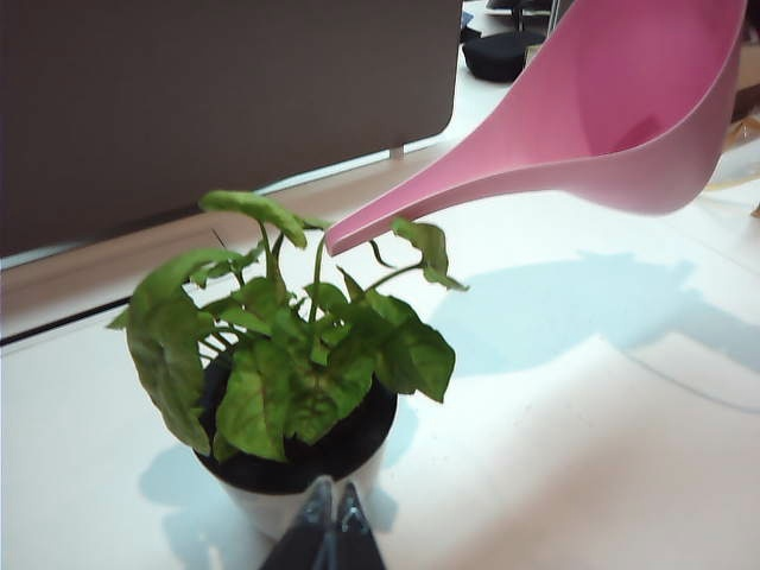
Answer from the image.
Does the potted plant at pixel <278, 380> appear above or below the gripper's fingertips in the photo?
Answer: above
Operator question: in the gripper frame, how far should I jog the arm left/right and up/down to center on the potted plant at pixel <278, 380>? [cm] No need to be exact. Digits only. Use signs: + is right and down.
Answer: [-4, 8]
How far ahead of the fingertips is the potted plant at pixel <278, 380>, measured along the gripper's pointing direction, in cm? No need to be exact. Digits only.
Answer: 13
